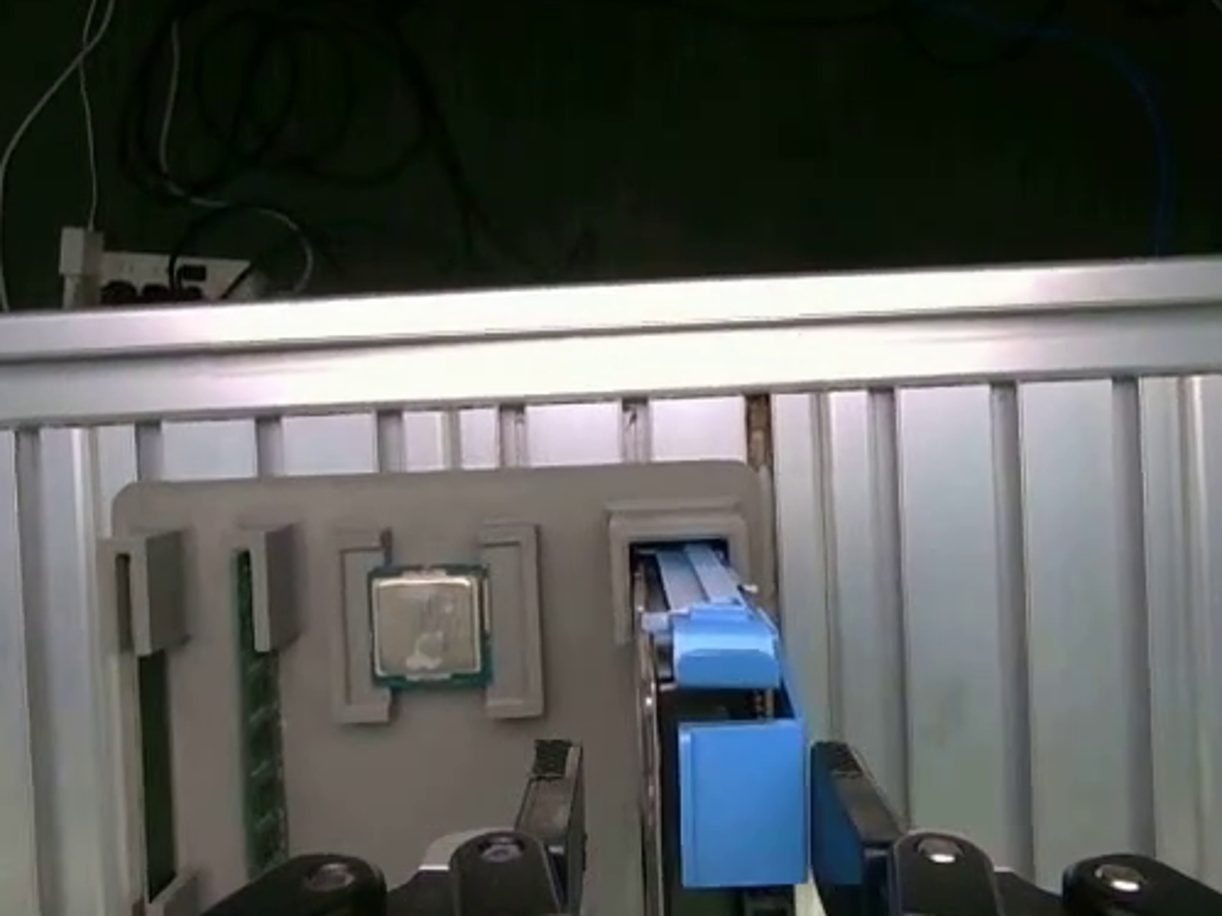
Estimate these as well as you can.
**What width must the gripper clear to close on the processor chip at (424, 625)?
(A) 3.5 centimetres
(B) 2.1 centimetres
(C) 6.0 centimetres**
(A) 3.5 centimetres

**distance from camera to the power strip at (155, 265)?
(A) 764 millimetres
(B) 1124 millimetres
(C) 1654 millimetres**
(B) 1124 millimetres

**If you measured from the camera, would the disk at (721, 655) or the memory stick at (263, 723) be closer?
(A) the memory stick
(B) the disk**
(B) the disk

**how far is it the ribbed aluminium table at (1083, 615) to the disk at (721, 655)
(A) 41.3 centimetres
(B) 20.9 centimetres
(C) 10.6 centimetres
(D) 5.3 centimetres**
(B) 20.9 centimetres

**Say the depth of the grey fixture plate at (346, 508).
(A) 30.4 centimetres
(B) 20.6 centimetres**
(A) 30.4 centimetres

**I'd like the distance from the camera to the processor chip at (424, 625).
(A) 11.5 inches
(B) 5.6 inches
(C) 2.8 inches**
(A) 11.5 inches

